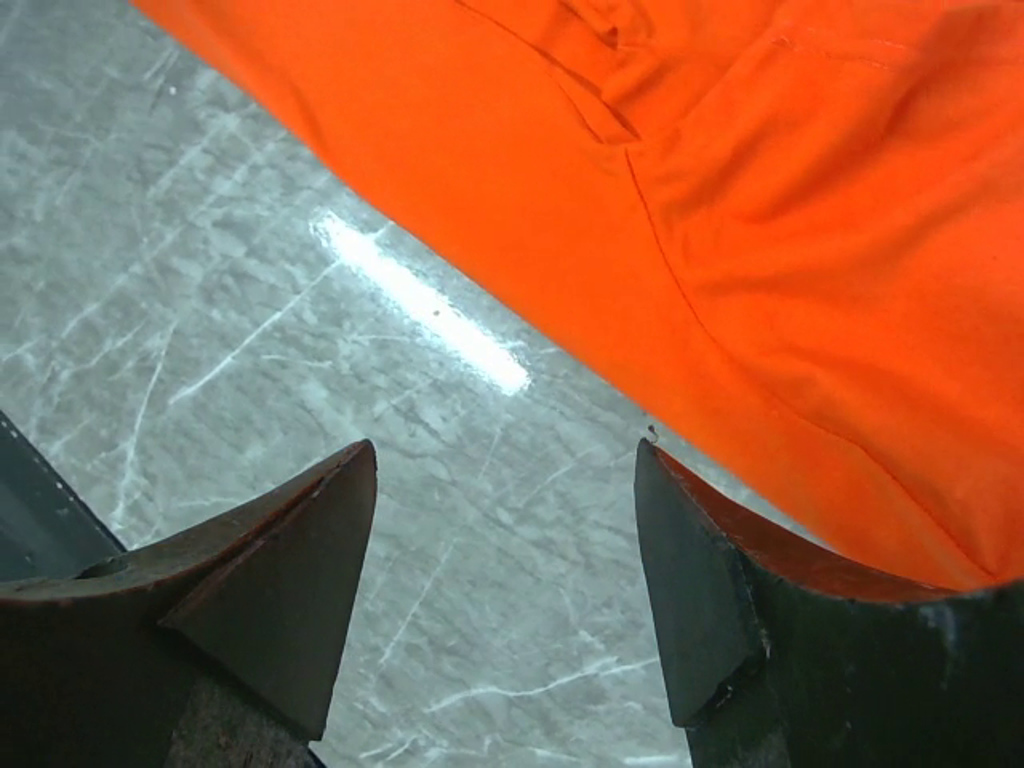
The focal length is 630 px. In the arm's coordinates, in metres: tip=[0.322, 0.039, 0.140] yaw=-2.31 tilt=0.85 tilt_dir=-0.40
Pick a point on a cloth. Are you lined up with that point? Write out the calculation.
Cloth: at (748, 200)
Going straight down, the gripper lands at: (621, 398)
Gap right in the picture ~ 0.050 m
Gap up in the picture ~ 0.076 m
Picture right, in the arm's axes = (cos(yaw), sin(yaw)) = (cos(-2.31), sin(-2.31)) = (-0.674, -0.739)
Picture up, in the arm's axes = (-sin(yaw), cos(yaw)) = (0.739, -0.674)
Move = gap right * picture right + gap up * picture up = 0.050 * (-0.674, -0.739) + 0.076 * (0.739, -0.674) = (0.022, -0.088) m
New position = tip + move = (0.322, 0.039) + (0.022, -0.088) = (0.344, -0.049) m
Distance to move = sqrt(0.022**2 + (-0.088)**2) = 0.091 m
Lined up (within 0.02 m)? 0.091 >= 0.02, so no
